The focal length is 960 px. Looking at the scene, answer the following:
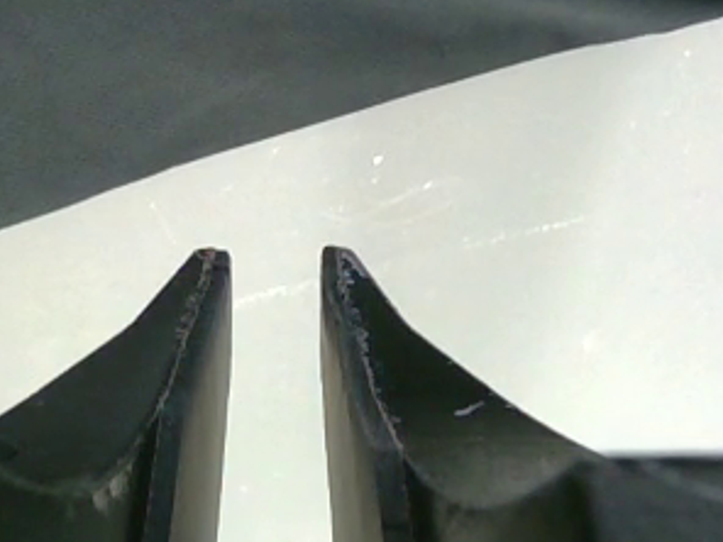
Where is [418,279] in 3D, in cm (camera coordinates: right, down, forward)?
(1.7, 0.2, 30.6)

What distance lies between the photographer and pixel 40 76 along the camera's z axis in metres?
0.202

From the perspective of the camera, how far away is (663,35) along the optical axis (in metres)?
0.279

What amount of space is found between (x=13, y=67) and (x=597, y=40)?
0.155 metres

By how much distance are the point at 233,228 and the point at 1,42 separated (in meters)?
0.087

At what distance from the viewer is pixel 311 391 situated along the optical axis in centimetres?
32.2

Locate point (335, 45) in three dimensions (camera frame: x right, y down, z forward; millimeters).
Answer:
(-6, -55, 229)

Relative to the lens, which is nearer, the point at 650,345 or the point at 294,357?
the point at 294,357

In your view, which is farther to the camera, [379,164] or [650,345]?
[650,345]

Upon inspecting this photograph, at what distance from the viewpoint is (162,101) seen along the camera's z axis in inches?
8.64

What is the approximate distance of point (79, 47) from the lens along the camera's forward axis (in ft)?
0.661

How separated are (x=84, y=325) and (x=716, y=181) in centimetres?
21.5

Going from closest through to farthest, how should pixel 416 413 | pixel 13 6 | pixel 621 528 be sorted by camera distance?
pixel 621 528
pixel 416 413
pixel 13 6

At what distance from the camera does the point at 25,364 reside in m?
0.263

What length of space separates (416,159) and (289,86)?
5.3cm

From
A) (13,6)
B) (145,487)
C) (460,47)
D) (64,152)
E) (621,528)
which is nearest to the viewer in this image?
(621,528)

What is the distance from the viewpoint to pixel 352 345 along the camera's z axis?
0.106m

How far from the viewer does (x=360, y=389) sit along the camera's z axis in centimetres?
9.3

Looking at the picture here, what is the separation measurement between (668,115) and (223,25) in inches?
6.09

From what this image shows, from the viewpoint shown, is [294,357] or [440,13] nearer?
[440,13]

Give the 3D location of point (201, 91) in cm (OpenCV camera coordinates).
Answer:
(-3.8, -4.3, 22.2)

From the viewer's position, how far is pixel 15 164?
214mm

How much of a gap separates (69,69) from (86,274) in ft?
0.215
